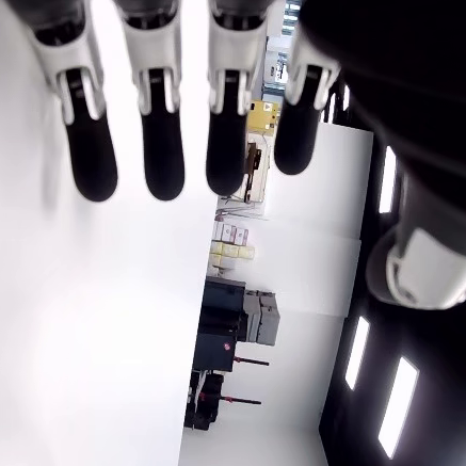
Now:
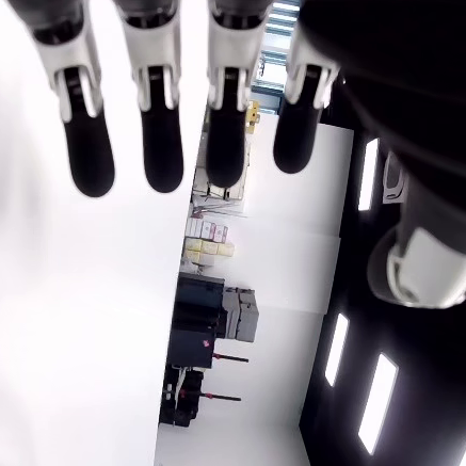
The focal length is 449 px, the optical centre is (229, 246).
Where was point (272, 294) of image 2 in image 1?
[293, 297]
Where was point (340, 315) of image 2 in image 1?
[361, 318]
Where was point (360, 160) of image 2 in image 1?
[381, 162]
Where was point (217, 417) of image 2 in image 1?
[236, 420]
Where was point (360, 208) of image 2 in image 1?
[381, 210]
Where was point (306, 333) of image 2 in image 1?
[327, 336]
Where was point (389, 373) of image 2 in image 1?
[410, 376]
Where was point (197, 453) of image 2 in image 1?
[216, 457]
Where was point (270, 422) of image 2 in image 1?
[289, 426]
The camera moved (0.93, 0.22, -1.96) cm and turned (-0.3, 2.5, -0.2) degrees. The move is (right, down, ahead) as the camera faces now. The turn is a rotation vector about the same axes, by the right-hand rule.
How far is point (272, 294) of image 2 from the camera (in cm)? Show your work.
Same point in image 1: (293, 297)
Lens distortion: small
Without the rotation = (293, 297) rotated by (0.3, -2.5, 0.2) degrees = (273, 295)
Disparity in x = 273 - 272 = 1 px, too small to triangulate
Depth: about 463.2 cm
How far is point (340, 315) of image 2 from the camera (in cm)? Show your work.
Same point in image 1: (361, 318)
Lens distortion: too large to triangulate
Depth: about 446.5 cm
